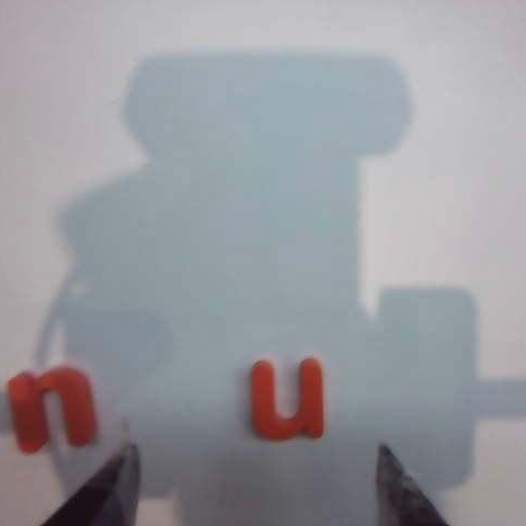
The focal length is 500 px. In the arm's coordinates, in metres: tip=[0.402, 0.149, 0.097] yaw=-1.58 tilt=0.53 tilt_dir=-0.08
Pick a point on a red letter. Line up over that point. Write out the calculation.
Red letter: at (309, 421)
Where the gripper would land: (267, 377)
Gap right in the image: about 0.013 m
Gap up in the image: about -0.014 m
Image right, in the arm's axes = (cos(yaw), sin(yaw)) = (cos(-1.58), sin(-1.58)) = (-0.009, -1.000)
Image up, in the arm's axes = (-sin(yaw), cos(yaw)) = (1.000, -0.009)
Move = gap right * image right + gap up * image up = 0.013 * (-0.009, -1.000) + (-0.014) * (1.000, -0.009) = (-0.014, -0.013) m
Target = tip + move = (0.402, 0.149) + (-0.014, -0.013) = (0.388, 0.136) m
Distance to move = sqrt((-0.014)^2 + (-0.013)^2) = 0.019 m
Lined up already (within 0.02 m)? 0.019 < 0.02, so yes
